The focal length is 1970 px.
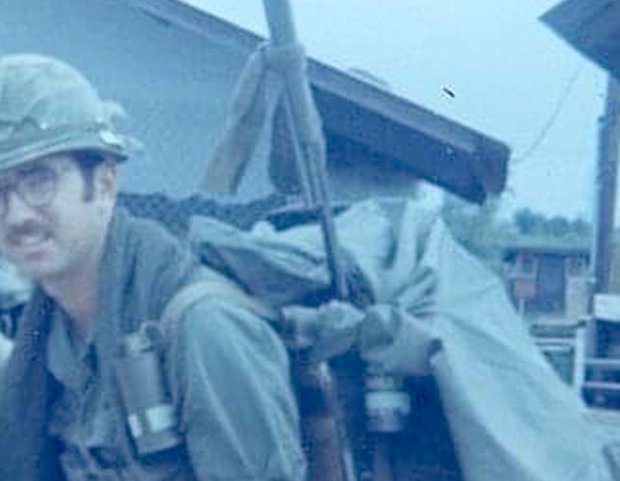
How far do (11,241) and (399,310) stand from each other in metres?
0.57

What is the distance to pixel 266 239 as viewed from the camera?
115 inches

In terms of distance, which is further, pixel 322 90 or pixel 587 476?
pixel 322 90

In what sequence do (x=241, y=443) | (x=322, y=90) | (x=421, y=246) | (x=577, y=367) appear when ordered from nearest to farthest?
(x=241, y=443) → (x=421, y=246) → (x=322, y=90) → (x=577, y=367)

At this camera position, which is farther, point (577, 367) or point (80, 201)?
point (577, 367)

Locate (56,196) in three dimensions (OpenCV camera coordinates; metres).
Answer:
(-0.37, -0.06, 2.87)

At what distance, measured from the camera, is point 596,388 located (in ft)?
64.2

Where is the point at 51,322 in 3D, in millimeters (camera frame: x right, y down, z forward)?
(-397, 126, 3010)

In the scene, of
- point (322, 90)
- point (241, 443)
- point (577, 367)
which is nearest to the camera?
point (241, 443)

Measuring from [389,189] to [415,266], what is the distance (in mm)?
8832

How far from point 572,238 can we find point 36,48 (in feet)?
116

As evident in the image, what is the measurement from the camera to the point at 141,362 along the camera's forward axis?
8.87ft

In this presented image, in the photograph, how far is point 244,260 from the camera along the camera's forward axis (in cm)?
282

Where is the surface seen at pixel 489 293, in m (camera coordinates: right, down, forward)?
(0.29, 0.09, 3.18)

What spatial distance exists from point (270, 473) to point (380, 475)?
1.08 feet

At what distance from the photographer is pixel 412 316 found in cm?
289

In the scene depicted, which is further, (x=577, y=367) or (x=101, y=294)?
(x=577, y=367)

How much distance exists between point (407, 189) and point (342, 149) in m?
1.52

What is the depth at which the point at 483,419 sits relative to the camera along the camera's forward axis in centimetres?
279

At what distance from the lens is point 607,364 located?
19421 millimetres

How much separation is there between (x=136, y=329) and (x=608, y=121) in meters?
19.8

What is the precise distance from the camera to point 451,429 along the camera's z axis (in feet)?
9.22

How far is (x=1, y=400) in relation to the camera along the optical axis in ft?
9.93
